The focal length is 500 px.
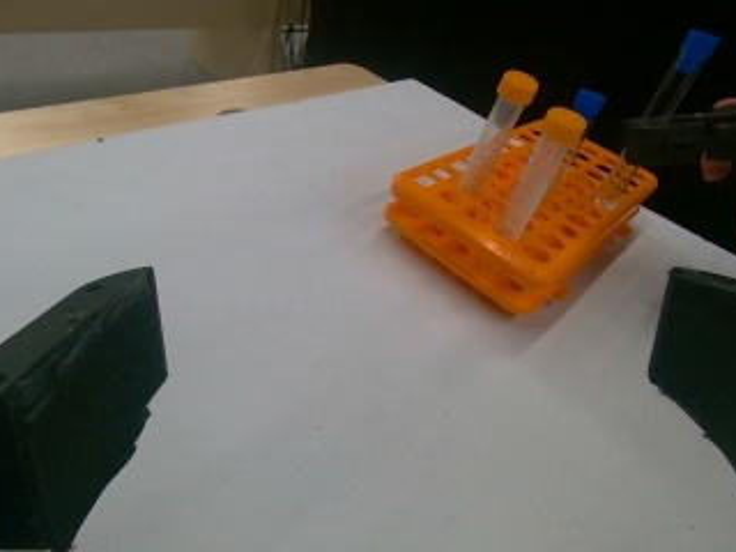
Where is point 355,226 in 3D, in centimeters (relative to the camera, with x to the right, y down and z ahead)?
(-1.0, -3.6, 36.7)

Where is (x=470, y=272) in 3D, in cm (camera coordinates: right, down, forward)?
(6.6, -0.2, 32.7)

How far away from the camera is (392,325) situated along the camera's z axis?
30.1cm

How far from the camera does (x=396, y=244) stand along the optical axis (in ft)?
1.184

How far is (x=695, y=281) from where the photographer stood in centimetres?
8.5

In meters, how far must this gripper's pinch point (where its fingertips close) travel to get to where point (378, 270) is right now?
0.223

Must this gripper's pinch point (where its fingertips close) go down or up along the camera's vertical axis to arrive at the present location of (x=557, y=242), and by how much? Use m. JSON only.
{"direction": "up", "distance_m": 0.028}

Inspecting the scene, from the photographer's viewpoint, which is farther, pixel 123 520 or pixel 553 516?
pixel 553 516

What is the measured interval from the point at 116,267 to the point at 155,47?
2188mm

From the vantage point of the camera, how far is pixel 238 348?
0.852 feet

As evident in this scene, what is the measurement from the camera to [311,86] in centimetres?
58.4

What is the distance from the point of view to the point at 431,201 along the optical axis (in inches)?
12.84

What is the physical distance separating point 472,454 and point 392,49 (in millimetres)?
1358

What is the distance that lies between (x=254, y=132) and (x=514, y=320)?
0.272m

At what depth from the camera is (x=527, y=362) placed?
0.306 m

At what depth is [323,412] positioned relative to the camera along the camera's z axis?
0.802 ft

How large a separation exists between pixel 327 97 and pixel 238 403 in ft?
1.256

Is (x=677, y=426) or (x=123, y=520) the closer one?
(x=123, y=520)

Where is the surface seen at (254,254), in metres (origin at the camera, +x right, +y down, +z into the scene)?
(-0.073, -0.014, 0.317)

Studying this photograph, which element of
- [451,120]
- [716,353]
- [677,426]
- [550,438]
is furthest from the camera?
[451,120]

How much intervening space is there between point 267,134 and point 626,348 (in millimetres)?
329

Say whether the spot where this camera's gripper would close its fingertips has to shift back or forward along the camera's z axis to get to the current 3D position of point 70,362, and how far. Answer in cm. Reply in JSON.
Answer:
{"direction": "back", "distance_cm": 5.0}

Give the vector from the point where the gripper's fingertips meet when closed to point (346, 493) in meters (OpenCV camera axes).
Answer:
(-0.017, 0.089, 0.105)

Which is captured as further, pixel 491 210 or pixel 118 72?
pixel 118 72

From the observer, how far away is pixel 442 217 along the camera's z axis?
12.70 inches

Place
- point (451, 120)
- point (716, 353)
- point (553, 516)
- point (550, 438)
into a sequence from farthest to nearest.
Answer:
point (451, 120) > point (550, 438) > point (553, 516) > point (716, 353)
